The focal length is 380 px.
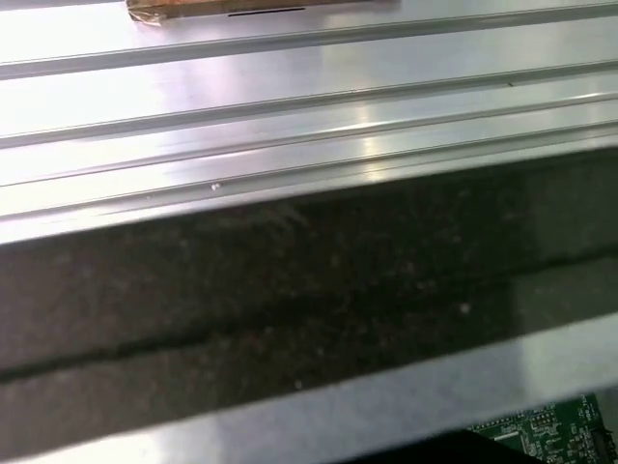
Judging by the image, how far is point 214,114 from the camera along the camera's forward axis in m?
0.211

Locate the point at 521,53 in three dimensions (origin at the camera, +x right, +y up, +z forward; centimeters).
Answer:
(13.5, 11.6, 24.0)

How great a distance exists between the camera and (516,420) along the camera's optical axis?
17.7 cm

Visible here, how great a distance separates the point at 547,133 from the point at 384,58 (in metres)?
0.112

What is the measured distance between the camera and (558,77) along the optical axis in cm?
24.4

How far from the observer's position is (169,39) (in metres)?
0.209

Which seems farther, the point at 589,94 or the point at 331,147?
the point at 589,94

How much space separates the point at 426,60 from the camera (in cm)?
23.0

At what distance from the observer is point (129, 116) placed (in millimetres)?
203

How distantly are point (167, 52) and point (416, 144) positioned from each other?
0.150 metres

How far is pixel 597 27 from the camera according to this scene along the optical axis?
250 mm

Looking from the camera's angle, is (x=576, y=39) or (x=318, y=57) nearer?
(x=318, y=57)

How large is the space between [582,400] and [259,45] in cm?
24.9

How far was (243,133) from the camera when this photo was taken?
0.212 meters

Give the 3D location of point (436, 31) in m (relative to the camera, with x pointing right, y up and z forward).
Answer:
(0.079, 0.127, 0.233)

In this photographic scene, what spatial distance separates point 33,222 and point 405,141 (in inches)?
8.15

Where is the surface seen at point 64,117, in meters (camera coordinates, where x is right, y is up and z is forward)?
(-0.128, 0.063, 0.199)

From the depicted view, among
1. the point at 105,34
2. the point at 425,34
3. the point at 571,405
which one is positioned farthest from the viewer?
the point at 425,34

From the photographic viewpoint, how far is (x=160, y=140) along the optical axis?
20.6 centimetres

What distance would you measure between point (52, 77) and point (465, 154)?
0.236 m

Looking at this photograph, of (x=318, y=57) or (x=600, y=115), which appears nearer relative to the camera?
(x=318, y=57)

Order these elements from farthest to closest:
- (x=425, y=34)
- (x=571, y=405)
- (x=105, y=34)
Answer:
(x=425, y=34)
(x=105, y=34)
(x=571, y=405)
